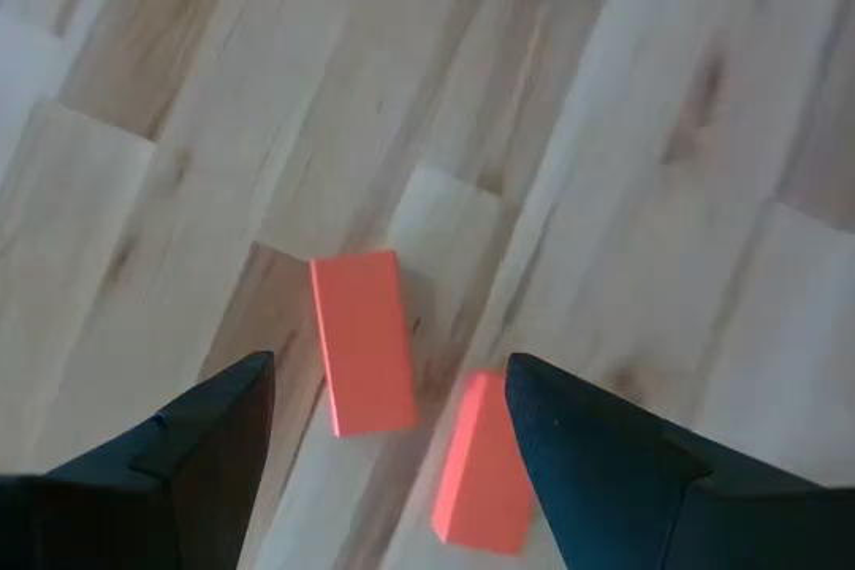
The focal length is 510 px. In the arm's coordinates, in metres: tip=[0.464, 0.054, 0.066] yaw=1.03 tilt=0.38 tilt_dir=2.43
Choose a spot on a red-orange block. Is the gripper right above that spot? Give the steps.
Red-orange block: pixel (355, 279)
Where the gripper would land: (371, 352)
Error right in the picture ≈ -0.005 m
Error up in the picture ≈ 0.025 m
Picture right, in the arm's axes = (cos(yaw), sin(yaw)) = (cos(1.03), sin(1.03)) = (0.515, 0.857)
Picture up, in the arm's axes = (-sin(yaw), cos(yaw)) = (-0.857, 0.515)
Move = error right * picture right + error up * picture up = -0.005 * (0.515, 0.857) + 0.025 * (-0.857, 0.515) = (-0.024, 0.009) m
Goal = tip + move = (0.464, 0.054) + (-0.024, 0.009) = (0.440, 0.063) m
Distance to move = sqrt((-0.024)^2 + 0.009^2) = 0.026 m
Lined up (within 0.02 m)? 0.026 >= 0.02, so no
